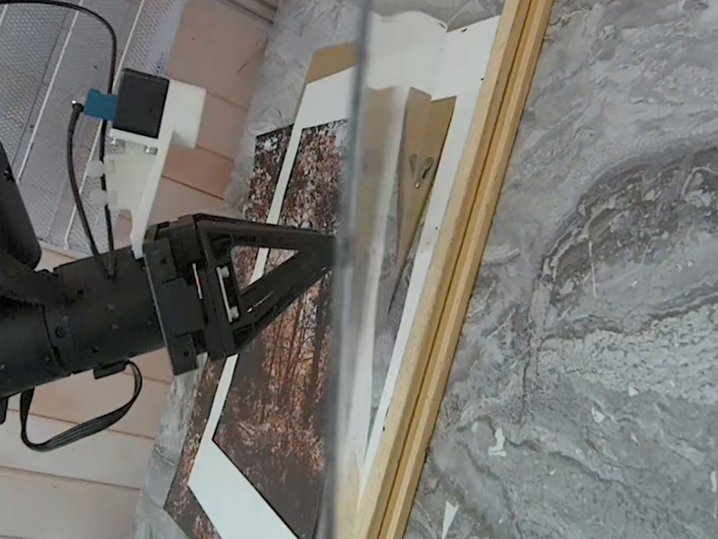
1. Say the depth of the spot at pixel [102, 185].
34.6 centimetres
2. ok so the spot at pixel [83, 290] and the spot at pixel [677, 337], which one is further away from the camera in this shot
The spot at pixel [83, 290]
3. The spot at pixel [527, 240] is how far from the spot at pixel [496, 525]?
13.5 centimetres
4. what is distance of the spot at pixel [543, 81] to the camera
38.1 centimetres
5. What distance is there between the spot at pixel [677, 337] and the spot at pixel [83, 290]?
27.5 centimetres
